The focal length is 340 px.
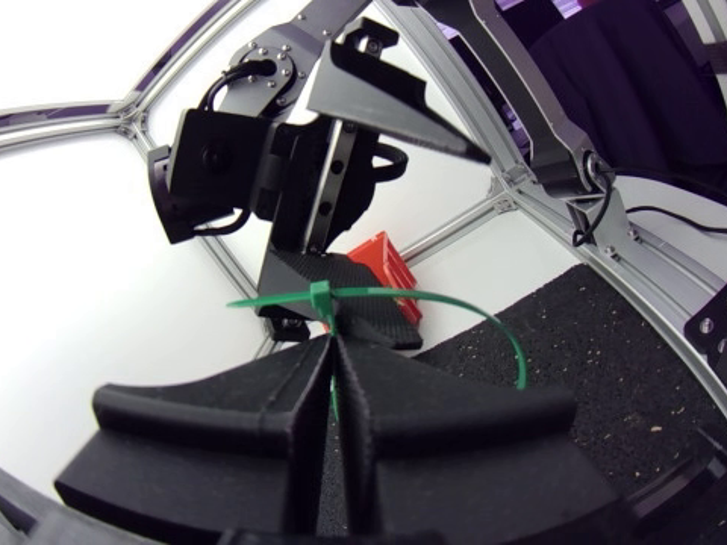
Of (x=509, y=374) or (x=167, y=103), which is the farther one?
(x=167, y=103)

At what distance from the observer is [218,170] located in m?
0.145

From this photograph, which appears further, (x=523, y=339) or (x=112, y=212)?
(x=112, y=212)

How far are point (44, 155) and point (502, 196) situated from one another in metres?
1.036

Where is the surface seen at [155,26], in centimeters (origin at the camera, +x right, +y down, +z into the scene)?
(-44.4, -53.3, 49.9)

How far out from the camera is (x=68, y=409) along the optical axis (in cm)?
35.9

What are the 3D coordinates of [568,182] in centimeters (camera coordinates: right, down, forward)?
(23.7, -9.7, 33.3)

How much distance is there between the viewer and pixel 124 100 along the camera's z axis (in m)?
0.665

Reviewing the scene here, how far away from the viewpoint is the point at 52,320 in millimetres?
398

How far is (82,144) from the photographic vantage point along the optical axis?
58.4cm

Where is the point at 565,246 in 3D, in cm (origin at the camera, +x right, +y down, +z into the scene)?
(31.0, -3.5, 45.9)

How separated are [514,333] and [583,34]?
80.4cm

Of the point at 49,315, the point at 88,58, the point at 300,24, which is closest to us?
the point at 300,24

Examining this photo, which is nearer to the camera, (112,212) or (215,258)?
(112,212)

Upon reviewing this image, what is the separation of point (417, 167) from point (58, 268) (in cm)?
79.1

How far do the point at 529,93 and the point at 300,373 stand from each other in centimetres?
38.1

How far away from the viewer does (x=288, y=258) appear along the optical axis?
0.465 ft

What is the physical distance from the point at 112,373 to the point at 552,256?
0.761 metres

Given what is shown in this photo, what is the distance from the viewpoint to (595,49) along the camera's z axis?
1.922 feet

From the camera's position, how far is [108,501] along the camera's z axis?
0.081 ft

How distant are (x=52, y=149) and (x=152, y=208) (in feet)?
1.033

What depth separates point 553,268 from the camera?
453 mm

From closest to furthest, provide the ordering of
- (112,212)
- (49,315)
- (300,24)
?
(300,24)
(49,315)
(112,212)
